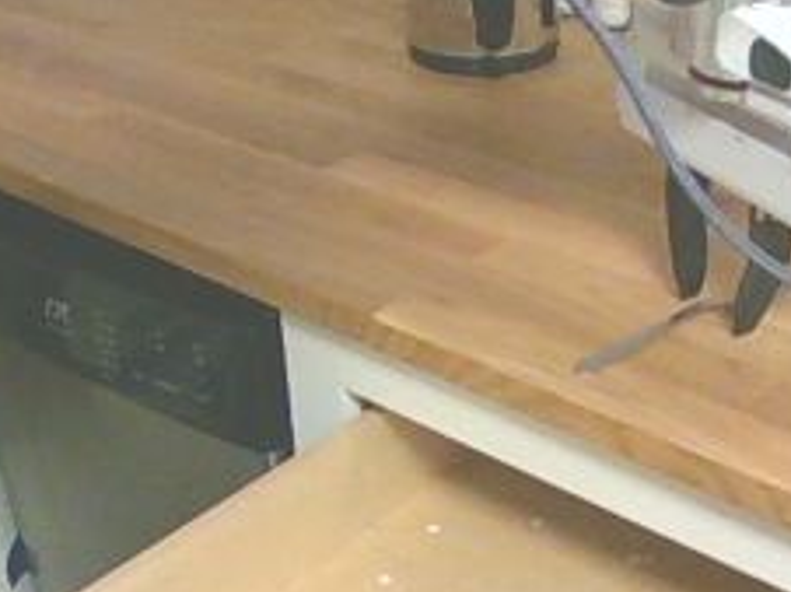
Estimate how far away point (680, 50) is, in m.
0.76
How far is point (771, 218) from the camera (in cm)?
78.2
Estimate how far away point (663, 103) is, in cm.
82.9
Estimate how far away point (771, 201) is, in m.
0.77
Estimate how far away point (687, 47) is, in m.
0.75
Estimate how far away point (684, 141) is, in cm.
82.2
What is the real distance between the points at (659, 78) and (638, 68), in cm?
1.8
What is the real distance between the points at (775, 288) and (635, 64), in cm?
16.5
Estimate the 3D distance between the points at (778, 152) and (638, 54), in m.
0.13
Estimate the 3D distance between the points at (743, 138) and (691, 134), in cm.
4.9
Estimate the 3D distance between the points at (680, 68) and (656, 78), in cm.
3.0
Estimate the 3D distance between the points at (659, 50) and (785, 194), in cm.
12.9
